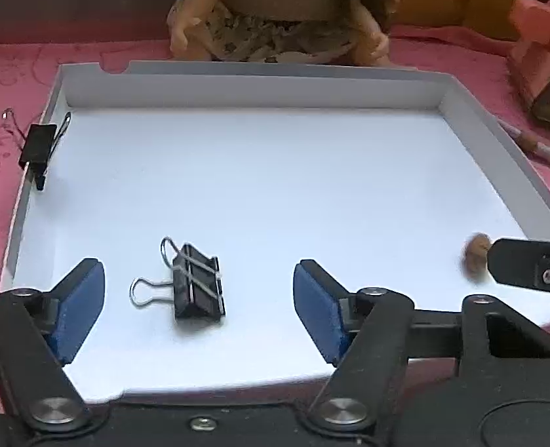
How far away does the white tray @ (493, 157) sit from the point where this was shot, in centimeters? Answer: 32.8 centimeters.
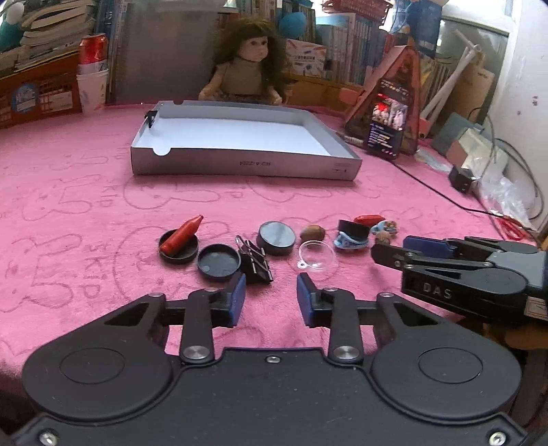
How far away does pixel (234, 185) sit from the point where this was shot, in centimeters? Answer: 28.9 centimeters.
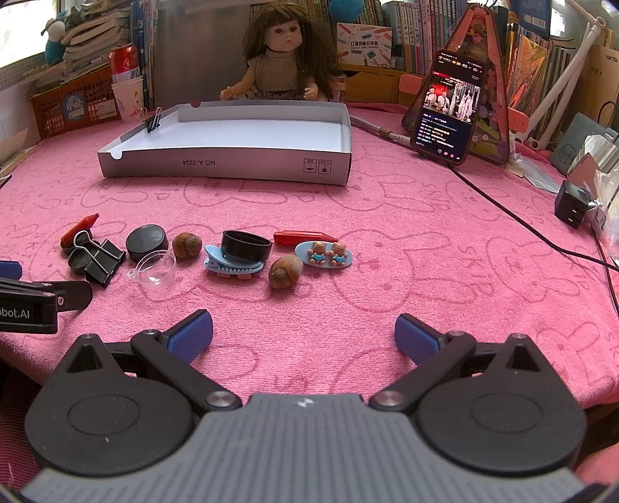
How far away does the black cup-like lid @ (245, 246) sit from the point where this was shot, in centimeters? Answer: 18.0 centimeters.
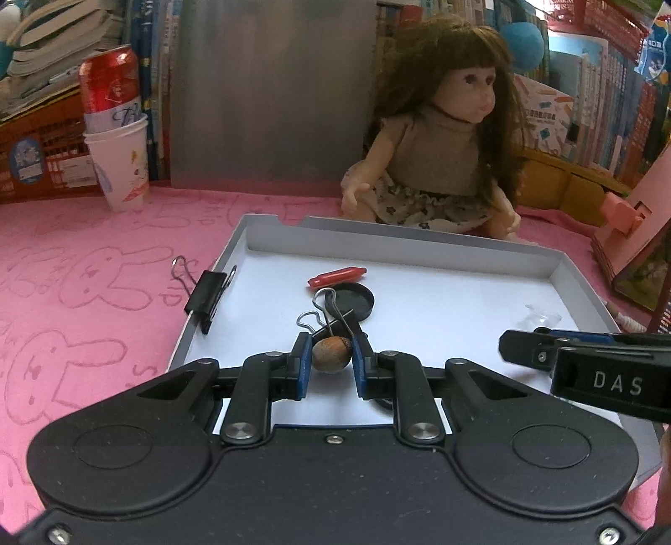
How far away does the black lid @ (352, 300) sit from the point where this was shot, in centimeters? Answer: 21.2 centimeters.
